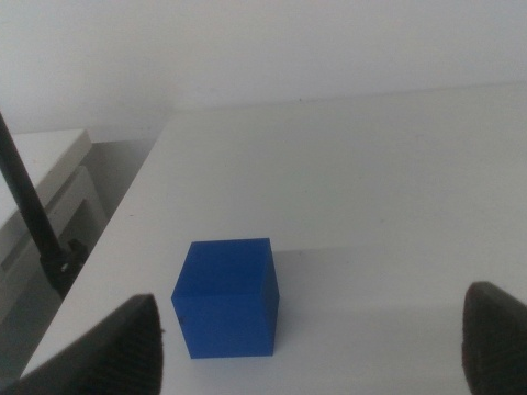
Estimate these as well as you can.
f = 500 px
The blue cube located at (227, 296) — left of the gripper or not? yes
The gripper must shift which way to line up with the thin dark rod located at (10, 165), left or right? left
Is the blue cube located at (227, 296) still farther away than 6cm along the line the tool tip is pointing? yes
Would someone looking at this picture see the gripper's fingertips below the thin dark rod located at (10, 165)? yes
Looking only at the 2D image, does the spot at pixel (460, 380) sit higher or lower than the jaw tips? lower
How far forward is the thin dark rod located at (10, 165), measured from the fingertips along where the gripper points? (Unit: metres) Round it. 0.28m
